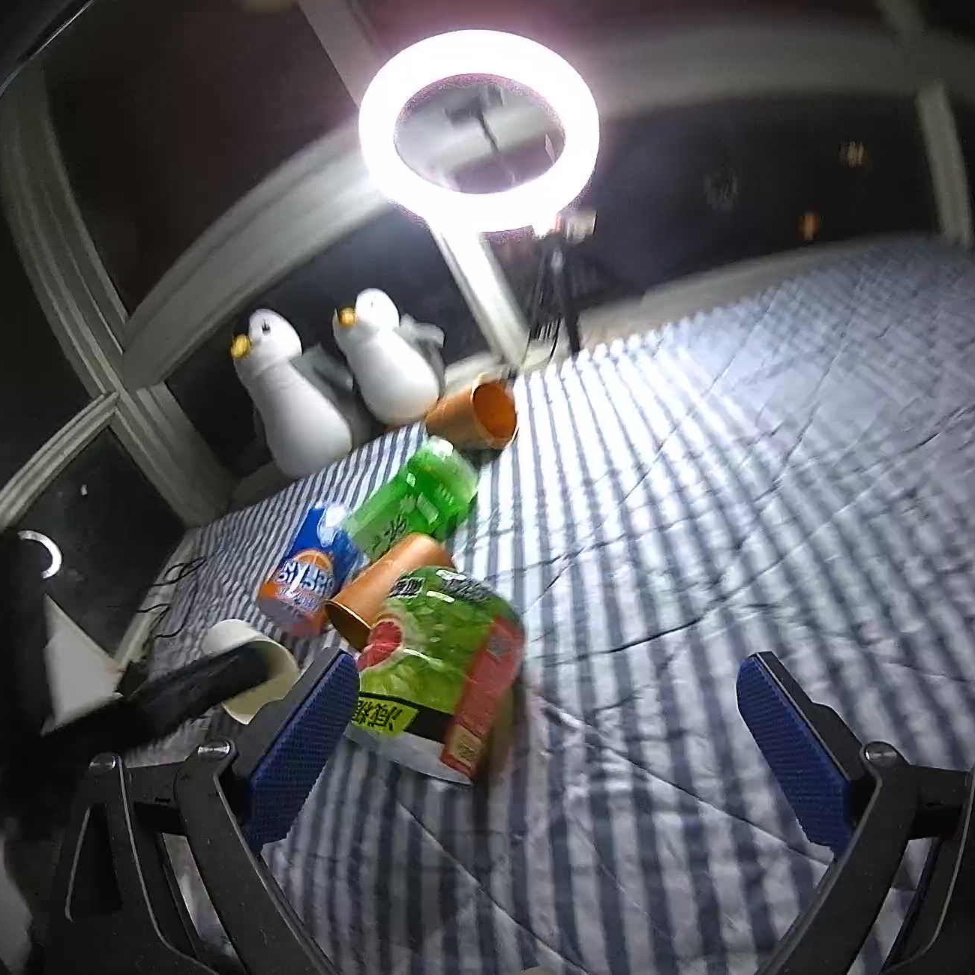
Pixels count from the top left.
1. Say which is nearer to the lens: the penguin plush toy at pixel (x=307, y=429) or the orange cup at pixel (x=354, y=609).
The orange cup
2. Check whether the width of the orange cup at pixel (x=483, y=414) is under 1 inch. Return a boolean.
False
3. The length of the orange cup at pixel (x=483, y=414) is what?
About 3.9 inches
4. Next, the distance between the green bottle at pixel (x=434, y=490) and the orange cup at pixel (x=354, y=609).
About 5.8 inches
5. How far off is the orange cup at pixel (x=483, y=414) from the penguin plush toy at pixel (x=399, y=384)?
About 8.5 inches
